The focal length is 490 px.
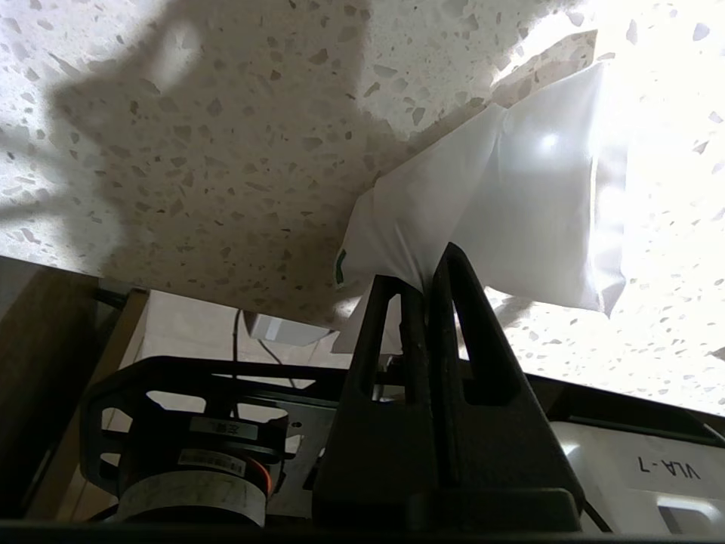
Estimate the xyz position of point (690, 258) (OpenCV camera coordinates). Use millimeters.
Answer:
(108, -4, 157)

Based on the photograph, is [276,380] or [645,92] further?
[276,380]

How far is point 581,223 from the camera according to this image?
135 mm

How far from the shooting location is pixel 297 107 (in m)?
0.118

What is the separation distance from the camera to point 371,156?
127 mm

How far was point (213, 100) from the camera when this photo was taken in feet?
0.380

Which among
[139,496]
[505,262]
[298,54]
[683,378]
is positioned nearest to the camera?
[298,54]

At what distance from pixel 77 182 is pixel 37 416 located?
44.44 inches

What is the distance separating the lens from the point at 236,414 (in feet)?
1.020

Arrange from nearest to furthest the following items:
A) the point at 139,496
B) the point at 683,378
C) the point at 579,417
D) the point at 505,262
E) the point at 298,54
the point at 298,54 → the point at 505,262 → the point at 683,378 → the point at 139,496 → the point at 579,417

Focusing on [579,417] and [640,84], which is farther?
[579,417]

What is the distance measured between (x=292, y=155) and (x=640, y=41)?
8.8 centimetres

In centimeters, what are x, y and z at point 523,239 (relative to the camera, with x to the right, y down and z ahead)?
(4.6, -0.9, 13.7)

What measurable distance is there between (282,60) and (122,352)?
1221 mm

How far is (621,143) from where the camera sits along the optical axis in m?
0.128

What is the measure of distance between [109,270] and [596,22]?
0.471 ft

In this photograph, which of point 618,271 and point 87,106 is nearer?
point 87,106

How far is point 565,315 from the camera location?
170 millimetres

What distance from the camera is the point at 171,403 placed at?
30.5cm

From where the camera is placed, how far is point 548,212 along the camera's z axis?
0.134 metres

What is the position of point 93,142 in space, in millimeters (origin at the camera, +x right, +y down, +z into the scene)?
(-65, -31, 120)

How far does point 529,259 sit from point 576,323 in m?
0.048

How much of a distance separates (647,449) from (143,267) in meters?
0.401
